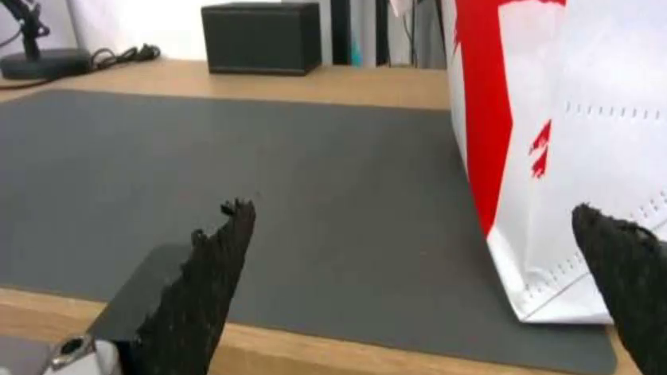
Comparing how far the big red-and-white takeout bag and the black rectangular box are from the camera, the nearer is the big red-and-white takeout bag.
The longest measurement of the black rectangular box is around nine inches.
